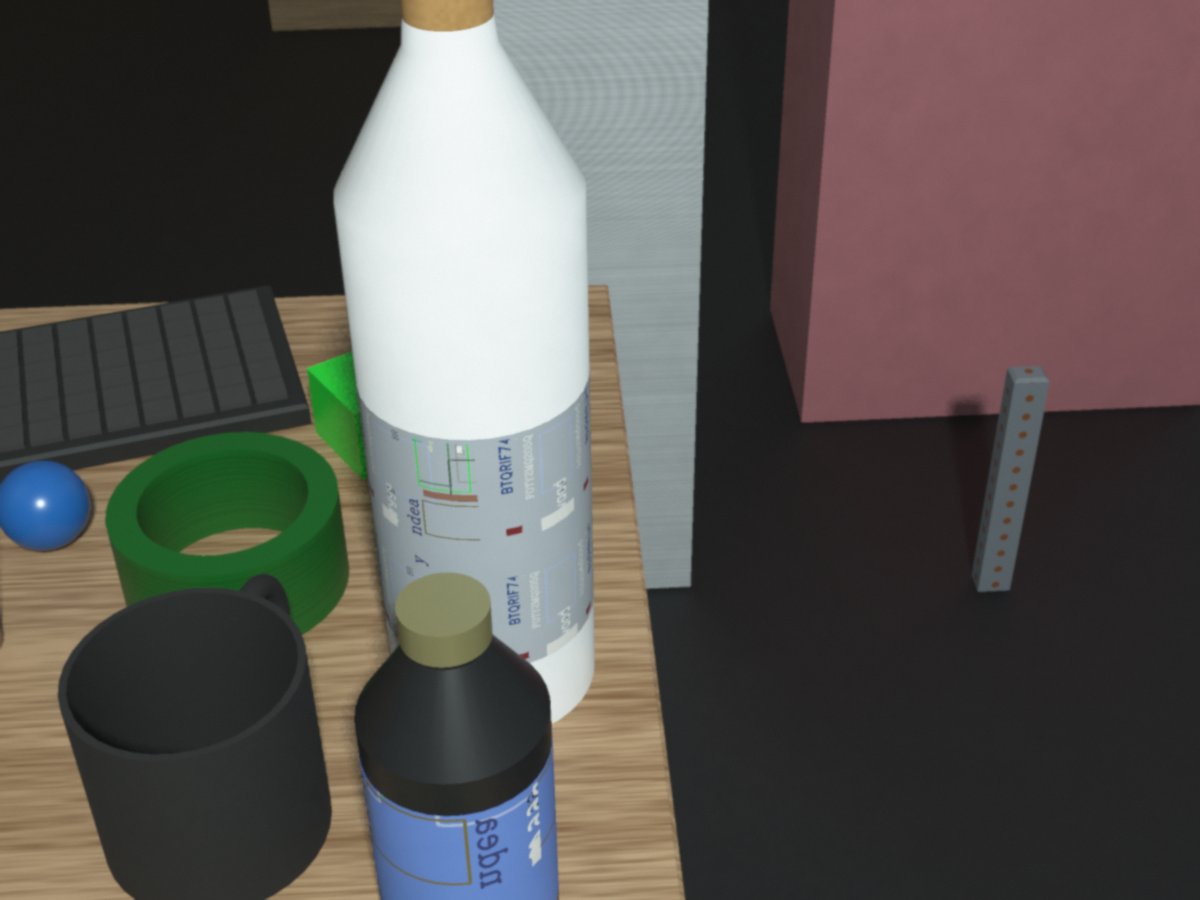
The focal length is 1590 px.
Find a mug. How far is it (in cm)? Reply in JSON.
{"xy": [190, 700], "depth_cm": 64.1}
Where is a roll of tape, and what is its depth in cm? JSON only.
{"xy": [228, 500], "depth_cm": 76.1}
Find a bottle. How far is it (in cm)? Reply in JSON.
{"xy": [457, 755], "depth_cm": 50.2}
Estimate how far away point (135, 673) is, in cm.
61.8
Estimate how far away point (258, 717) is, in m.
0.65
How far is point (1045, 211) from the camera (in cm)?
215.6
